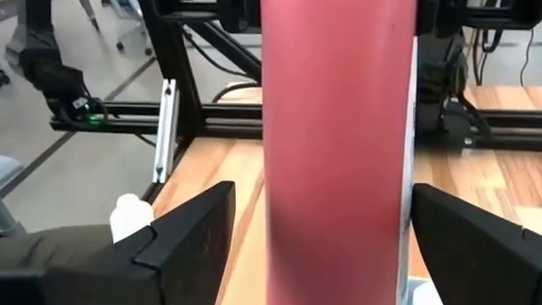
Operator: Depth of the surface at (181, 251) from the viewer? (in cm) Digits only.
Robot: 7
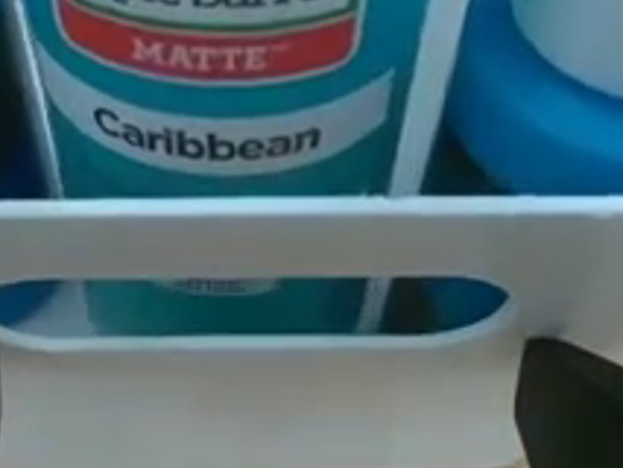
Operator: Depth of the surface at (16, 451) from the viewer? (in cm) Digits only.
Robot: 14
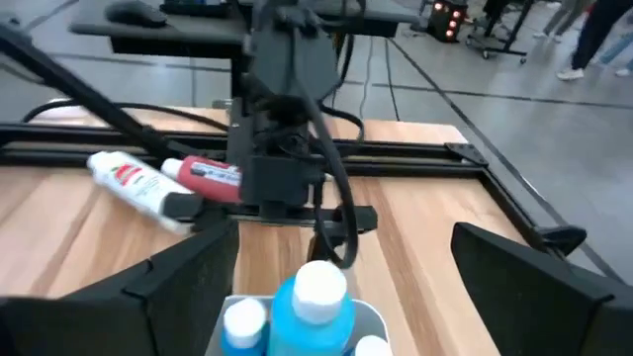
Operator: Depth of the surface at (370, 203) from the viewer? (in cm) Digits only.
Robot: 47
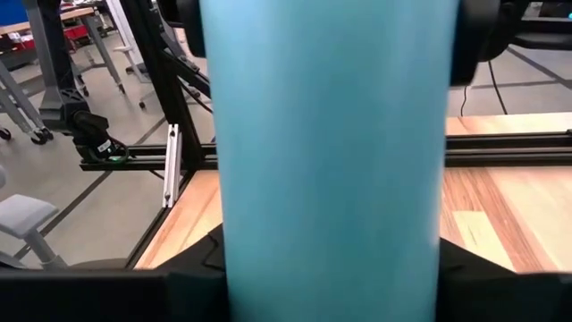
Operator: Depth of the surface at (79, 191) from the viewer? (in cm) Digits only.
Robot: 198
